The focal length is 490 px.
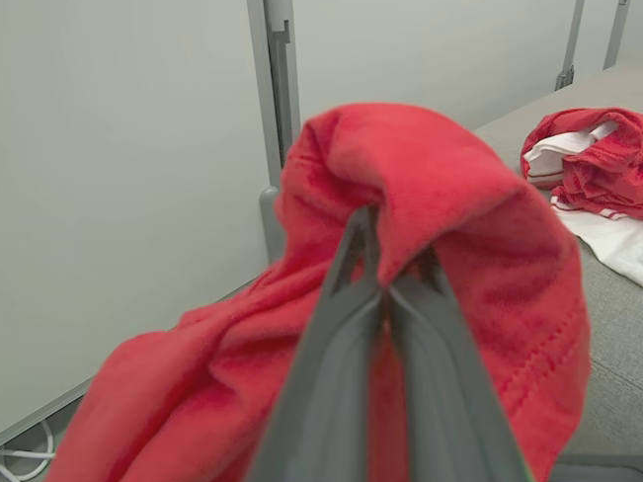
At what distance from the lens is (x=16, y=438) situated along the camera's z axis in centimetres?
75.3

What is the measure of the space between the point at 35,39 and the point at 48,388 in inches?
17.45

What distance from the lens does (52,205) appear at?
0.601 metres

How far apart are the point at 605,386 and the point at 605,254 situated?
124mm

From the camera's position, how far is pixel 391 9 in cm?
80.3

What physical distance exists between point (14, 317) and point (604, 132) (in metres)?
0.693

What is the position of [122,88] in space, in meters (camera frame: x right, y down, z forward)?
(-0.233, -0.182, 0.591)

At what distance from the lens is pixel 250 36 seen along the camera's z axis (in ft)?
2.189

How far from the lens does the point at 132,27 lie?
566 millimetres

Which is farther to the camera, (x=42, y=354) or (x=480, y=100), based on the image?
(x=480, y=100)

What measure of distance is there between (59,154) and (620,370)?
1.980 ft

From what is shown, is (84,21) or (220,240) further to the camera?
(220,240)

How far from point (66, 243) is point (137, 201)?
0.093 m

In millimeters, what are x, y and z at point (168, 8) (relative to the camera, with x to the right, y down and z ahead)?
(-183, -280, 581)

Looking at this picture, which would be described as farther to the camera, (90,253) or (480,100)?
(480,100)

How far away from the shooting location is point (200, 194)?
0.725 metres

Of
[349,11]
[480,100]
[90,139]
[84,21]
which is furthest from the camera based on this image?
[480,100]

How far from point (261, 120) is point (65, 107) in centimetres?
26.3

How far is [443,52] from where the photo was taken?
37.28 inches

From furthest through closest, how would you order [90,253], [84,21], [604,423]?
[90,253] → [84,21] → [604,423]

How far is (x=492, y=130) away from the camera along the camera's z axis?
690 millimetres

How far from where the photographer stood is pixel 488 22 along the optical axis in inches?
39.45

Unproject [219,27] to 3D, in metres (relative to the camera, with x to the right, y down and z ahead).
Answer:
(-0.134, -0.282, 0.633)
